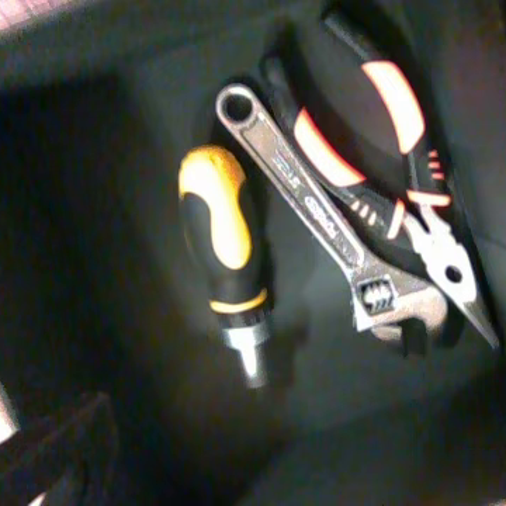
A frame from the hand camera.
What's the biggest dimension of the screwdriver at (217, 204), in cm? About 11.3 centimeters.
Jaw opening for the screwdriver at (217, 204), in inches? About 0.9 inches.
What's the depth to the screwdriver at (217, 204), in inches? About 7.1 inches.
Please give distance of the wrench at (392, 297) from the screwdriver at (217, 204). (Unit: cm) About 9.0 centimeters.
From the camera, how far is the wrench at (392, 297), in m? About 0.212 meters.
